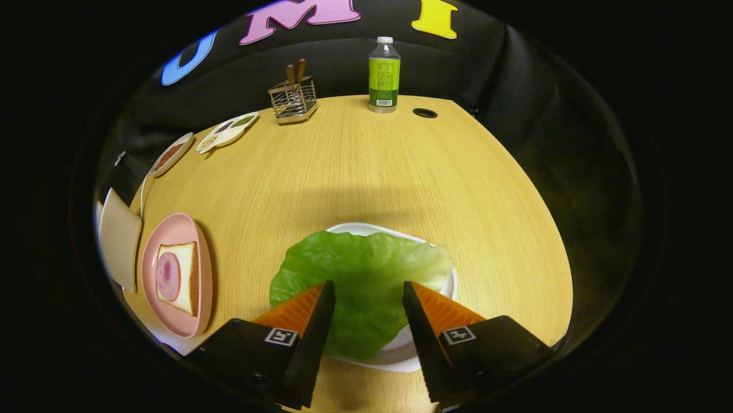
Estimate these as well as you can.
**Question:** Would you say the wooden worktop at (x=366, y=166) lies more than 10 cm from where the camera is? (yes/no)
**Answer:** Yes

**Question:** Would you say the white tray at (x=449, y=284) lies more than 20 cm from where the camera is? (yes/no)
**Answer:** No

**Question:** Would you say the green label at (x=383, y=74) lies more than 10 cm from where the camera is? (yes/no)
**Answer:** Yes

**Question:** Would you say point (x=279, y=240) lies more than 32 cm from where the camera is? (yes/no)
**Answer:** No

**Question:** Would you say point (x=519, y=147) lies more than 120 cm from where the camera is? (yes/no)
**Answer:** No

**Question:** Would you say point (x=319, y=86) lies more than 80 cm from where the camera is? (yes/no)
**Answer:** No

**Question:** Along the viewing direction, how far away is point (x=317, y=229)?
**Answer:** From the viewpoint of this photo, point (x=317, y=229) is 19.2 cm away.

